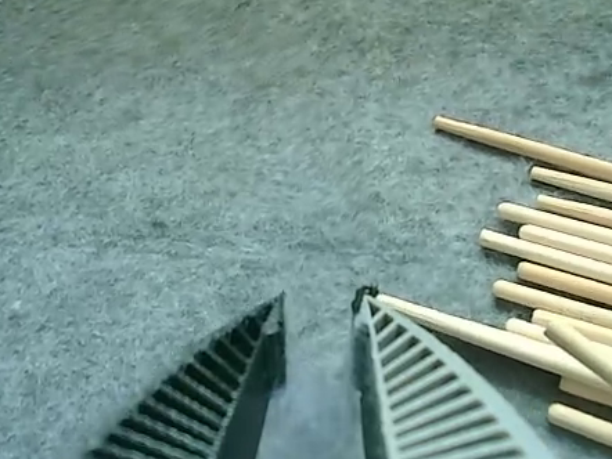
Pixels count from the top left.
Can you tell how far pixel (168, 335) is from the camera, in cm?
21.2 centimetres
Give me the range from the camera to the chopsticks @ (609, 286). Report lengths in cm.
18.7 centimetres
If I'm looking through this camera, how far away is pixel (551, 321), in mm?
183 millimetres
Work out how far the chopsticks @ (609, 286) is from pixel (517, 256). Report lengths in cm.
2.8 centimetres
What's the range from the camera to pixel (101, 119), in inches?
11.1 inches
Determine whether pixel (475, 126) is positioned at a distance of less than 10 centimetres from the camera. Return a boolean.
false
